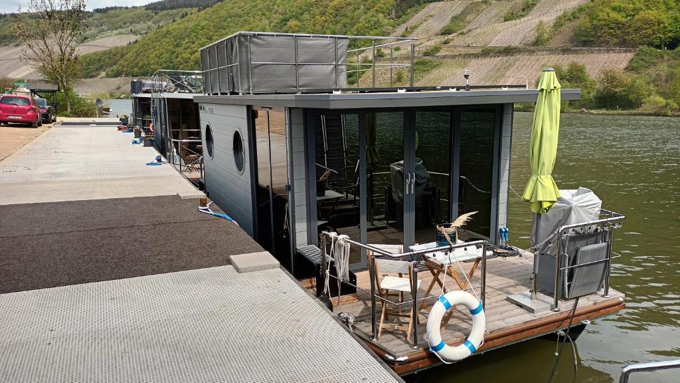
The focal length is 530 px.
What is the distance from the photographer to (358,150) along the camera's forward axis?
6.33 m

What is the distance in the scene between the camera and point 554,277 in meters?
5.38

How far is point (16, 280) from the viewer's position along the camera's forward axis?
4863mm

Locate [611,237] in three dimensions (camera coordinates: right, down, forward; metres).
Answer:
(2.84, 0.48, 5.52)

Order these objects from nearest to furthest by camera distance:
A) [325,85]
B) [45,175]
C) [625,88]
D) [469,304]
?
[469,304] → [325,85] → [45,175] → [625,88]

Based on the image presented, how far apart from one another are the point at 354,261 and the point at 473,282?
4.71 ft

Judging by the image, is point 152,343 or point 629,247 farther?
point 629,247

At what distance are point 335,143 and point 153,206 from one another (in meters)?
3.40

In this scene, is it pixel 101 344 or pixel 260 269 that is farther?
pixel 260 269

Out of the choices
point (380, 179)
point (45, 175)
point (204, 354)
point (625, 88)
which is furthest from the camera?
point (625, 88)

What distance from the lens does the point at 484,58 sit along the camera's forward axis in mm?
67250

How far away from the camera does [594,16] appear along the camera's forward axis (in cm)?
7769

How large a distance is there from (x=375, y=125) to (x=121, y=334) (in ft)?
12.5

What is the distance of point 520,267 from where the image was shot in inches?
258

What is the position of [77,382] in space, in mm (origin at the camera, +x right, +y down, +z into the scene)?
(-1538, 1114, 3090)

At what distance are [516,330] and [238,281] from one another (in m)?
2.61

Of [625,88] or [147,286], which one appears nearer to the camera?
[147,286]

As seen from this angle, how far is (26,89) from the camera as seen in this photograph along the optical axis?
34438 millimetres

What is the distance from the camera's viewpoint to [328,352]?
3.47 metres

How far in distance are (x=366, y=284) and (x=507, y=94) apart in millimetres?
2772

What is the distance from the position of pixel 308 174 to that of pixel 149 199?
11.9 feet

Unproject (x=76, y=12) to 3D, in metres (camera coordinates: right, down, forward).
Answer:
(-19.11, -12.99, 38.28)

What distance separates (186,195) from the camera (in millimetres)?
8703
